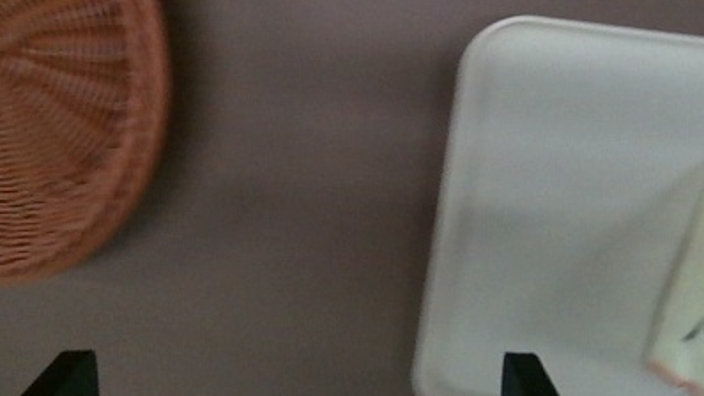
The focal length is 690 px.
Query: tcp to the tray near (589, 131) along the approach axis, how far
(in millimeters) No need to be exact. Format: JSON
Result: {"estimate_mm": 231}
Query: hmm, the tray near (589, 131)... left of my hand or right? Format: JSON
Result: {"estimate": "right"}
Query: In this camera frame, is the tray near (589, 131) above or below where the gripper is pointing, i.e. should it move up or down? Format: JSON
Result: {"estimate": "up"}
